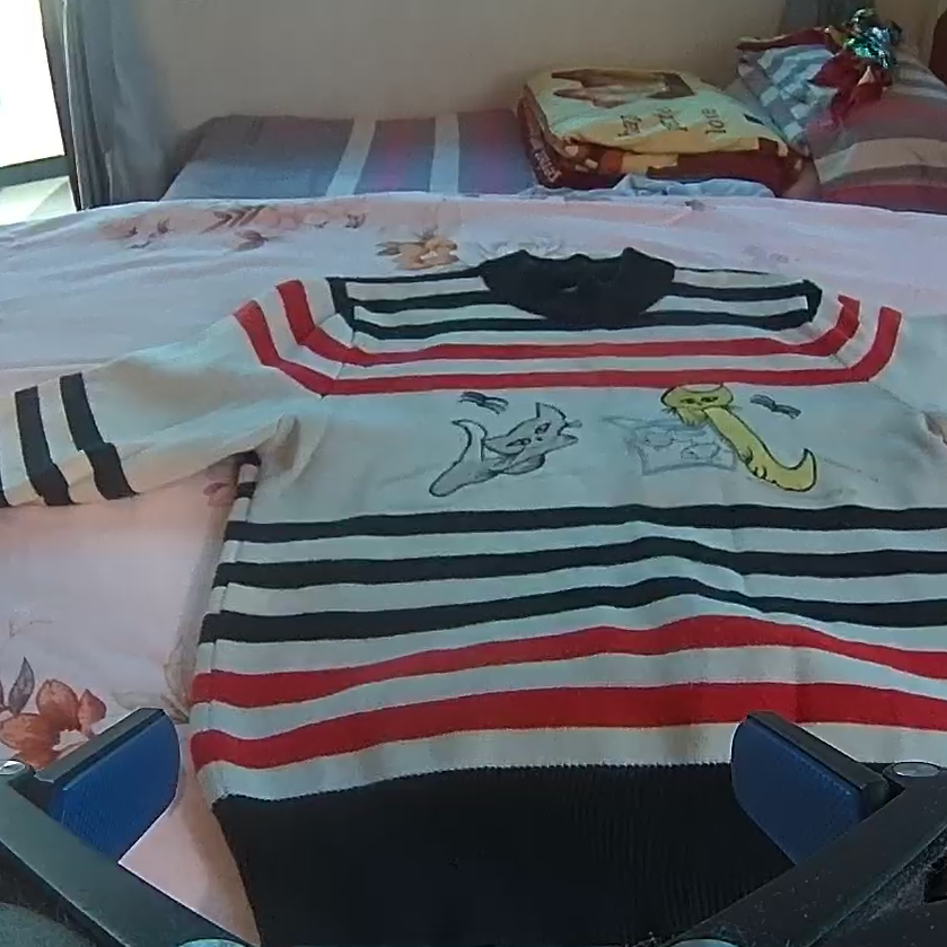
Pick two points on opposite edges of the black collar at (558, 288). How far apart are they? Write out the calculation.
True size ≈ 14.4 cm
Opposite edges: (489, 290), (669, 287)
Size in the image = √((669 − 489)² + (290 − 287)²) = 180 px
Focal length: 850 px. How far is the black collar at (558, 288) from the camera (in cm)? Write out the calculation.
Distance = focal length × true size ÷ size in the image = 850 × 14.4 ÷ 180 = 68.0 cm
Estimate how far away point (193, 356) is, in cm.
56.8
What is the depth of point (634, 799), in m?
0.321
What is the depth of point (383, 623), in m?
0.398
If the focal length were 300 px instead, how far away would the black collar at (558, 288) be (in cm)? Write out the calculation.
Distance = focal length × true size ÷ size in the image = 300 × 14.4 ÷ 180 = 24.0 cm
